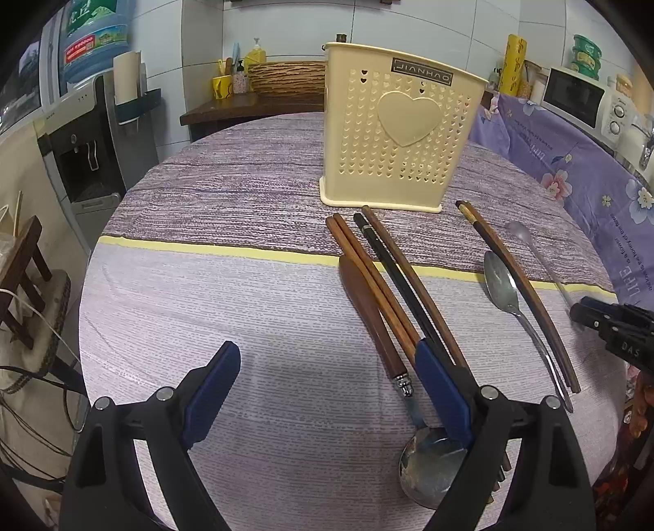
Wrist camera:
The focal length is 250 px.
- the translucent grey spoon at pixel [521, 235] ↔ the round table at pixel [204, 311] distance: 348mm
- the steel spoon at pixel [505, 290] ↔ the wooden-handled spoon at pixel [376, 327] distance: 118mm
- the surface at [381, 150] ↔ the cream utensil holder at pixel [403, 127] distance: 30mm
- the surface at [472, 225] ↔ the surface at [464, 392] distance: 229mm
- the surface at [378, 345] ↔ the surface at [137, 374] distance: 155mm
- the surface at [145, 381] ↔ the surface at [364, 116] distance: 247mm
